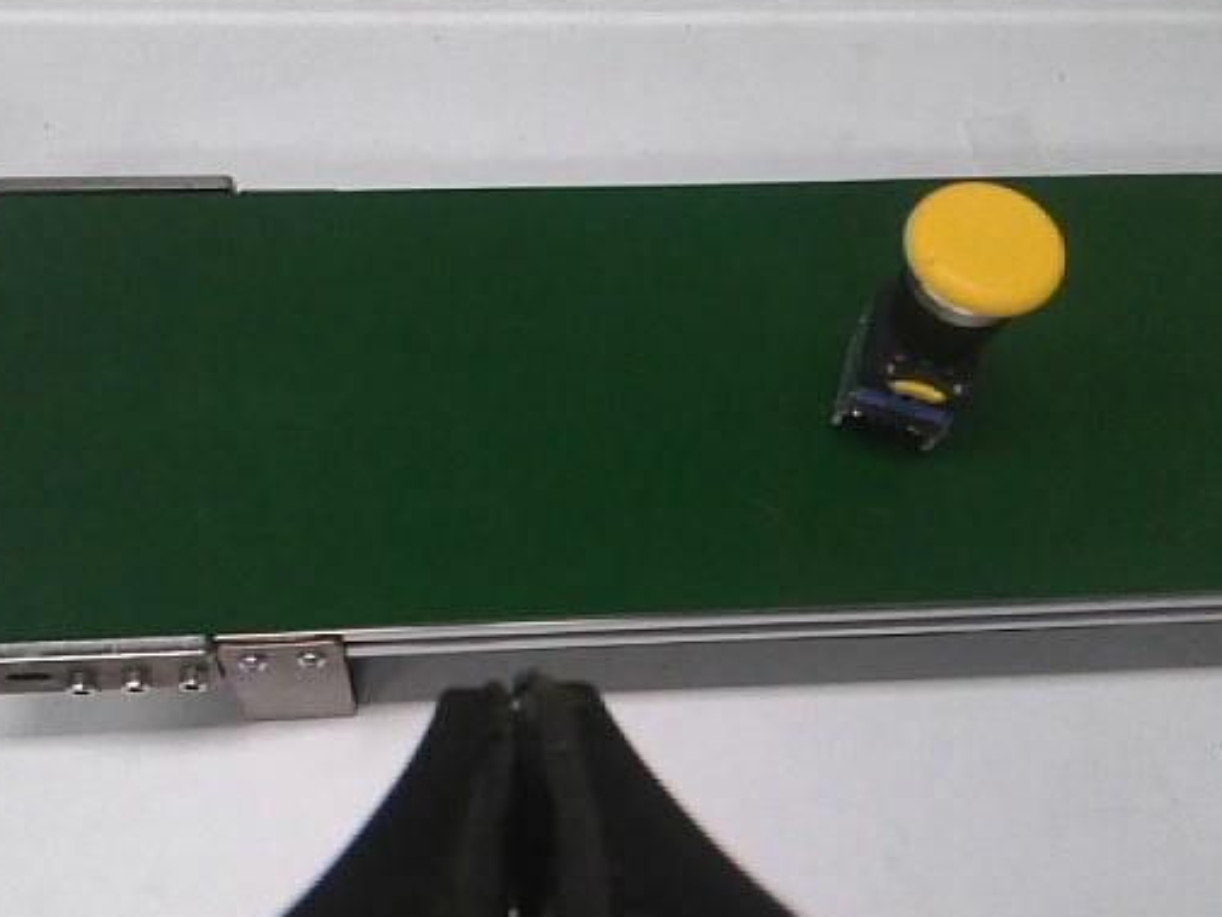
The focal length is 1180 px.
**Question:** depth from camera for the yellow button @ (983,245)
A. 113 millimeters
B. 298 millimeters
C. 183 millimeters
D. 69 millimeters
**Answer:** B.

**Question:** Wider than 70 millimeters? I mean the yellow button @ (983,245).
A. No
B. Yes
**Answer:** A.

